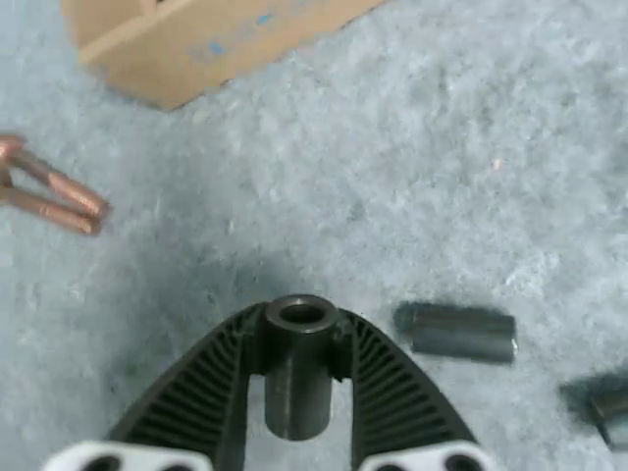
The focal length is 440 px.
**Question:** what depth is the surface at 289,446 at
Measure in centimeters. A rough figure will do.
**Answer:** 17 centimeters

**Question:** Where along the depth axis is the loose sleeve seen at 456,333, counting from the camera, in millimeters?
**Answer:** 149 millimeters

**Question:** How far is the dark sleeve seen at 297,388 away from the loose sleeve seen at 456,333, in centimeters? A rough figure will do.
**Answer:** 6 centimeters

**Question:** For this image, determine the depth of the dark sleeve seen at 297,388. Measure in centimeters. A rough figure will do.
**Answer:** 11 centimeters

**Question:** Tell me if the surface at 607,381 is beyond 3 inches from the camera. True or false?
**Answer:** true

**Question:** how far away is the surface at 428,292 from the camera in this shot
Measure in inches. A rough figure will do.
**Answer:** 6 inches

